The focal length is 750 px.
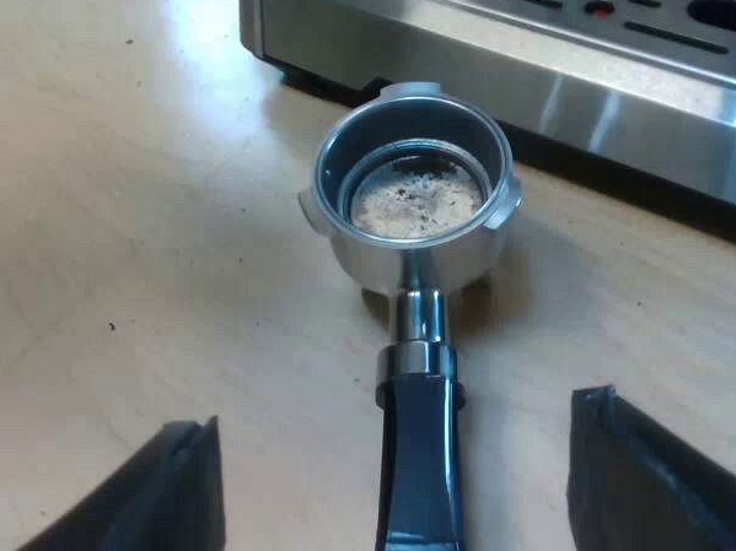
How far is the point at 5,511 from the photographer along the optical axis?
0.238m

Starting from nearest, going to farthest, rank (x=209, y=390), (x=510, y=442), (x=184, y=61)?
(x=510, y=442)
(x=209, y=390)
(x=184, y=61)

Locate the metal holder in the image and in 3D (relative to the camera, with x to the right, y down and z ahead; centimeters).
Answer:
[412, 204], at (1.4, -2.3, 23.9)

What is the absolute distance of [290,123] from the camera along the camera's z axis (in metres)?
0.345

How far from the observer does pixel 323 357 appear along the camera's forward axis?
26.0cm

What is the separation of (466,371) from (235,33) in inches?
9.47

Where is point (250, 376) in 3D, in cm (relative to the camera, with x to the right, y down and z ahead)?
(-4.1, 3.5, 25.9)

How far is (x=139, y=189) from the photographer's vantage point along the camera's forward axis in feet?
1.079

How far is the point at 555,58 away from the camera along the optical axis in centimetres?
26.3

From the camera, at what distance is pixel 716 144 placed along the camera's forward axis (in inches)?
9.38

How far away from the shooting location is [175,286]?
0.290 meters

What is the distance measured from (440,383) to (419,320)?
22 millimetres

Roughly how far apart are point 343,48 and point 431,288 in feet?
0.458

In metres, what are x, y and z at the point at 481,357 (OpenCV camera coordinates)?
(0.038, 0.028, 0.251)

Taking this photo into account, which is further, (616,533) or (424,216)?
(424,216)

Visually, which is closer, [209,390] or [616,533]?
[616,533]

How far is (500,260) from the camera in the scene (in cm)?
27.7

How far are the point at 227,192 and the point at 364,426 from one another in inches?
5.12
